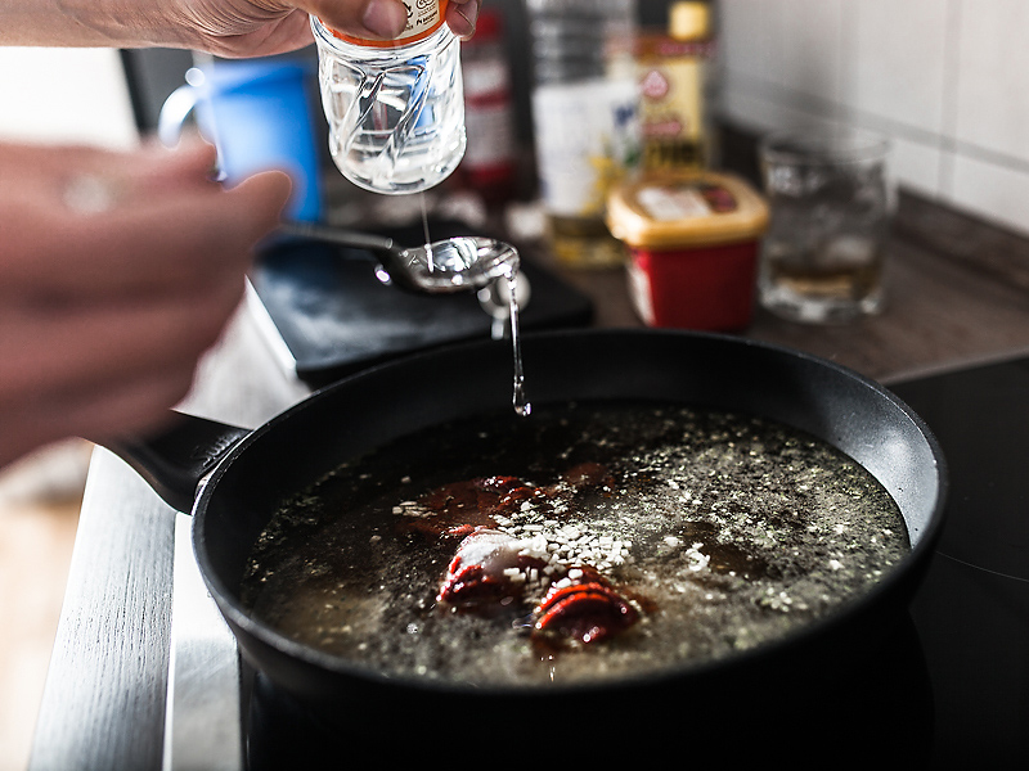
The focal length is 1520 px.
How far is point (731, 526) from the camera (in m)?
0.58
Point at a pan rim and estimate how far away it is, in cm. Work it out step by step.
Pixel: (605, 684)
Endpoints: (198, 560), (944, 519)
Size in pixels = sqrt((944 - 198)^2 + (560 - 519)^2) = 747 px
True size: about 23.6 cm
Depth = focal length * true size / size in pixels = 1520 * 23.6 / 747 = 48.0 cm
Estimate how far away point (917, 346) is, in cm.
78.5
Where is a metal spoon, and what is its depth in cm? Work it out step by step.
Pixel: (425, 261)
Endpoints: (281, 230), (515, 271)
Size in pixels = sqrt((515 - 281)^2 + (271 - 230)^2) = 238 px
True size: about 10.5 cm
Depth = focal length * true size / size in pixels = 1520 * 10.5 / 238 = 67.1 cm
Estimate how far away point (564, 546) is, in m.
0.57
